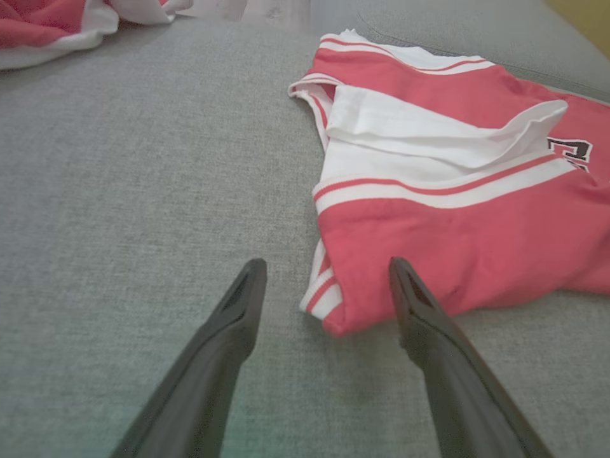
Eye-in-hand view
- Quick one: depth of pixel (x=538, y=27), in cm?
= 50.9
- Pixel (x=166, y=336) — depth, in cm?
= 10.7
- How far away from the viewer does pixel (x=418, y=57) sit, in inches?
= 10.0
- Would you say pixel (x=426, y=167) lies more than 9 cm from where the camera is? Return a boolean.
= true
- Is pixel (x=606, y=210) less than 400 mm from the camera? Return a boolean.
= true
